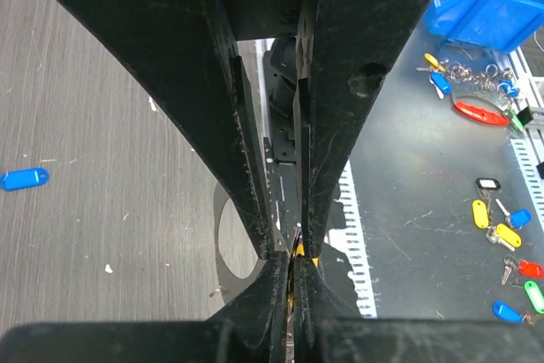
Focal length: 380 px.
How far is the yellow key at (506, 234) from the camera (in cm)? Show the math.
Actual span ≈ 4.8 cm
Edge pixels: (496, 226), (520, 244)
Apparent span = √((520 - 496)² + (244 - 226)²) = 30 px
Depth = focal length · actual span / apparent span = 380 · 4.8 / 30 = 60.8 cm
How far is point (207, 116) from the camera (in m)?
0.09
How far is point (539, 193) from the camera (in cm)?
66.4
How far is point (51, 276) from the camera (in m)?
0.41
